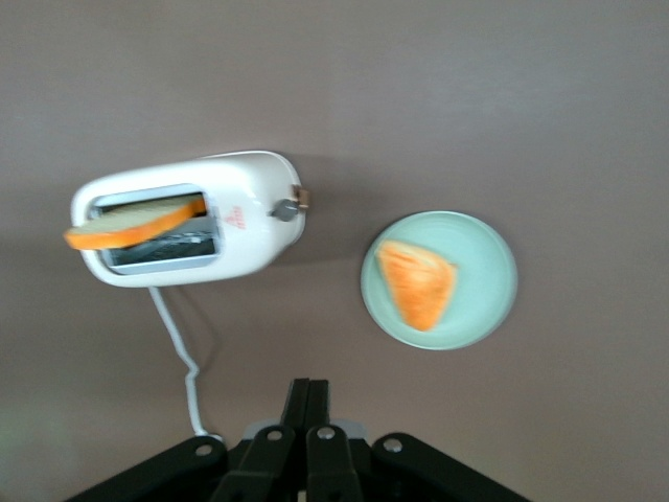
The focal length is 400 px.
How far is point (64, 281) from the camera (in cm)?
65.1
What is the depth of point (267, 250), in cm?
43.2
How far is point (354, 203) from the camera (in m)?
0.558
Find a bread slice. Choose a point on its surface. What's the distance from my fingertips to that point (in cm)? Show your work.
Where the fingertips would meet: at (313, 390), depth ≈ 15.5 cm
Bread slice: at (419, 277), depth ≈ 52.7 cm
Ahead = object depth - fingertip depth = 52.7 - 15.5 = 37.2 cm
Right of the fingertips ≈ 11.5 cm
Down from the fingertips ≈ -2.0 cm
Straight-line distance = sqrt(ahead^2 + right^2 + down^2) = sqrt(37.2^2 + 11.5^2 + (-2.0)^2) = 39.0 cm
